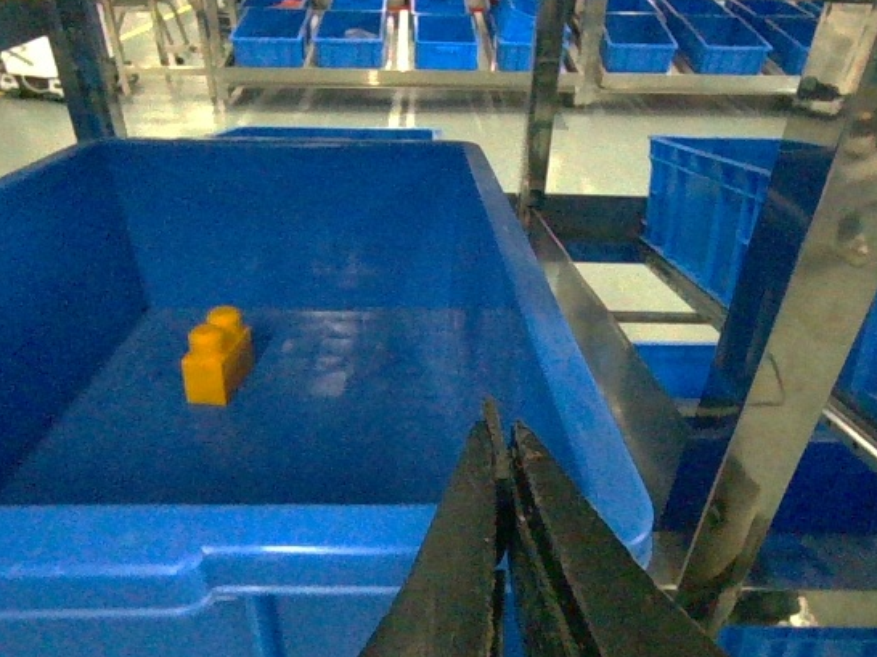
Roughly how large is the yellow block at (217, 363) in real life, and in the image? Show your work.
Real size ≈ 7.8 cm
Edges: (217, 307), (217, 405)
Size in the image = 405 − 307 = 98 px
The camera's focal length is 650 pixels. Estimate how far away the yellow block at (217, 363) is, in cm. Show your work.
Distance from the camera = focal length × real size / size in the image = 650 × 7.8 / 98 = 51.7 cm
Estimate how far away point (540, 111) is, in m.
0.96
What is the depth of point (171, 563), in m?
0.15
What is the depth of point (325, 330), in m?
0.62
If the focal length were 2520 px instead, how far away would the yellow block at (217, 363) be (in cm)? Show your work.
Distance from the camera = focal length × real size / size in the image = 2520 × 7.8 / 98 = 200.6 cm
